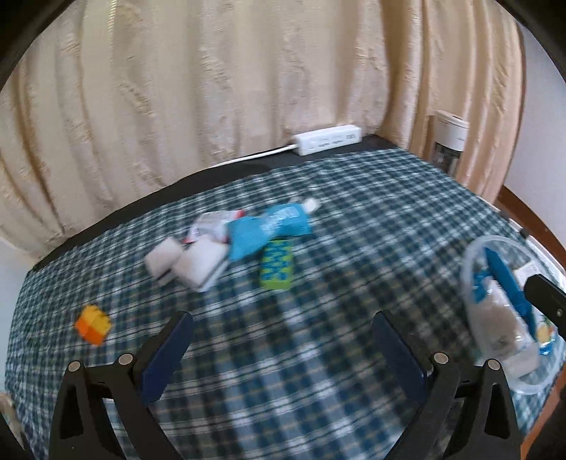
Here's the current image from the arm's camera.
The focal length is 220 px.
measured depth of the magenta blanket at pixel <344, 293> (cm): no magenta blanket visible
pixel of the white power strip: <329, 139>
lens-to-point <334, 378> distance (cm): 16.1
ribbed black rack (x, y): no ribbed black rack in this image
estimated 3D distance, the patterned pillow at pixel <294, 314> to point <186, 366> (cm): patterned pillow not found
point <433, 322> to point <321, 240> straight line (cm): 16.7
blue tube (x, y): <269, 230>
